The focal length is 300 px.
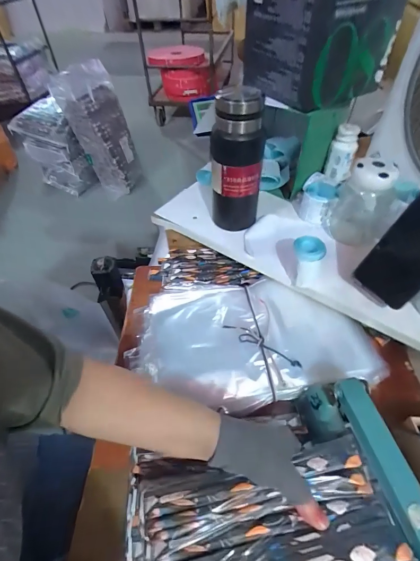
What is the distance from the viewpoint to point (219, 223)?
0.550 m

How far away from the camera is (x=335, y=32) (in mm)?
412

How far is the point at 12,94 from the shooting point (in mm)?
2042

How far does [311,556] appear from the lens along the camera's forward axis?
0.271 m

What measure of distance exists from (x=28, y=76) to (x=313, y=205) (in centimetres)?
231.6

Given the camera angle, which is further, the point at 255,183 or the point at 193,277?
the point at 193,277

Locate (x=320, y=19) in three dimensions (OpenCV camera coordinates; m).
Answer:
(0.148, -0.350, 0.402)

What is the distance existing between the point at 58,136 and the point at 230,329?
156.0 cm

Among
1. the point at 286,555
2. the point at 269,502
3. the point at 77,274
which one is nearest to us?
the point at 286,555

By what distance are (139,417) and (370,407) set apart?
0.882 ft

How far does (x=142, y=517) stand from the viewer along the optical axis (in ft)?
1.006

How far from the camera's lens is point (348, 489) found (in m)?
0.308

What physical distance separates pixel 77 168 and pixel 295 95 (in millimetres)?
1518

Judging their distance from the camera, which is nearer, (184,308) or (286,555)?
(286,555)

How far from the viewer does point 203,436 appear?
0.323 metres

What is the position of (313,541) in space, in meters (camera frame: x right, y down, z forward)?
(0.096, 0.243, 0.280)

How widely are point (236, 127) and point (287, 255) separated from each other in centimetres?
22.2

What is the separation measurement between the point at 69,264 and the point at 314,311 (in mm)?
1591

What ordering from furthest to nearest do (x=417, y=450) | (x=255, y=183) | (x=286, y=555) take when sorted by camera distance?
(x=255, y=183), (x=417, y=450), (x=286, y=555)

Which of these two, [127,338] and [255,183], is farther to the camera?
[127,338]

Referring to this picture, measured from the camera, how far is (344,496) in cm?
30.5

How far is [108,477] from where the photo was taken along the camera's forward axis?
0.406 m

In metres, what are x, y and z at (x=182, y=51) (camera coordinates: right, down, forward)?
(-0.202, -1.660, 2.171)
